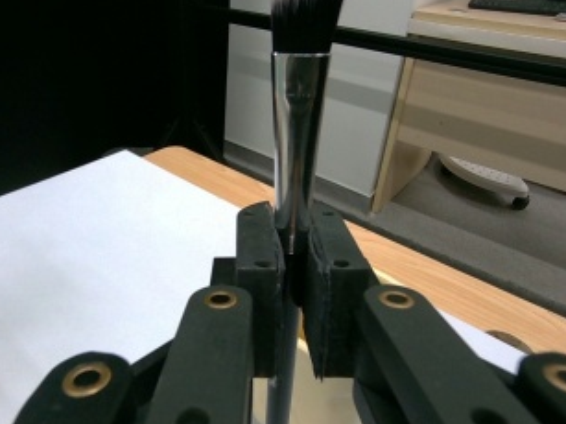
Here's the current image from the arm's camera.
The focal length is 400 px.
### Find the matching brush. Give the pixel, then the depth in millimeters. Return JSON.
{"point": null, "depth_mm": null}

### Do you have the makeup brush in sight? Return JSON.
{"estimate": true}

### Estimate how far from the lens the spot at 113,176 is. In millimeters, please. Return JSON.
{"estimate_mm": 540}

